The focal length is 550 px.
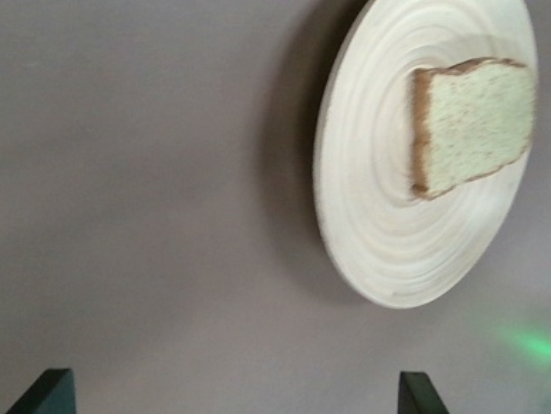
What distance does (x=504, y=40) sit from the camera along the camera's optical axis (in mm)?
505

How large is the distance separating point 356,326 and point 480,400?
1.132 ft

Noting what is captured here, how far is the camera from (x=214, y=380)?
42.3 centimetres

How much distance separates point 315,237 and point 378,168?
0.080 meters

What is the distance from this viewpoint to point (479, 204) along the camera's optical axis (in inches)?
21.48

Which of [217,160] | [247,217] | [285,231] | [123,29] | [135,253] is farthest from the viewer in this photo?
[285,231]

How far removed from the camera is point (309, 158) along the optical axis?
430mm

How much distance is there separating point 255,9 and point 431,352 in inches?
17.59

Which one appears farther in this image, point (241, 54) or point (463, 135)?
point (463, 135)

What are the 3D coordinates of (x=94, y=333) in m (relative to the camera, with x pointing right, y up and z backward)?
(-0.114, -0.080, -0.346)

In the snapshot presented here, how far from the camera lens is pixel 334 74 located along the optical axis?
36.7cm

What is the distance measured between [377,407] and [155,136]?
0.401m

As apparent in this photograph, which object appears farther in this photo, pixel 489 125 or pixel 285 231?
pixel 489 125

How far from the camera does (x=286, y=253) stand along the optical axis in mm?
439

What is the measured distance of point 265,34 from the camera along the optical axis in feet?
1.221

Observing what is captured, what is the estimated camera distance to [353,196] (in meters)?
0.439

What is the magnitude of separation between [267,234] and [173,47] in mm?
158

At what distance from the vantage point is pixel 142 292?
1.183ft

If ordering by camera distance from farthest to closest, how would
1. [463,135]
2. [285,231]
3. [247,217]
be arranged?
[463,135]
[285,231]
[247,217]

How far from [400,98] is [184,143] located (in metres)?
0.201

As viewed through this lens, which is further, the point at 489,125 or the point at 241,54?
the point at 489,125

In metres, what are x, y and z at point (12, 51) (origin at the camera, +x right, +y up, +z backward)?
(-0.133, 0.079, -0.274)

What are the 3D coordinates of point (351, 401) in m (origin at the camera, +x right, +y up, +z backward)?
(0.076, -0.195, -0.554)
